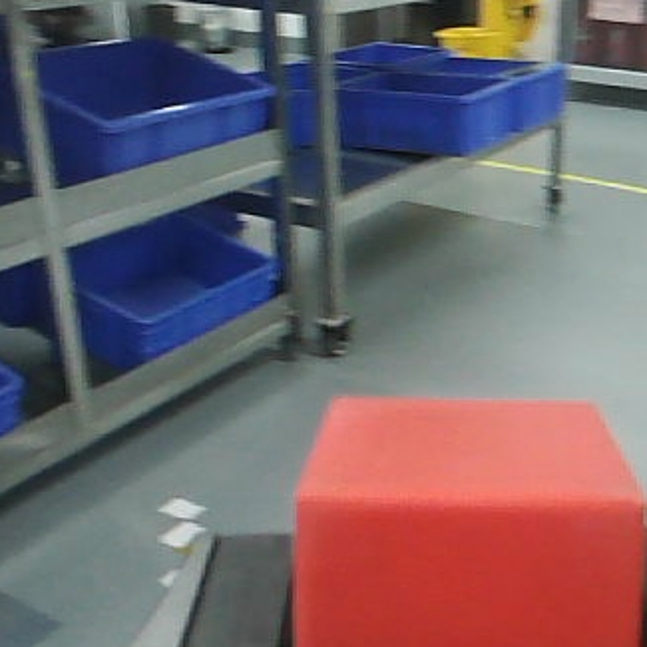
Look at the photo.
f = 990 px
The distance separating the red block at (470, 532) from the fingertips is 3.4 centimetres.
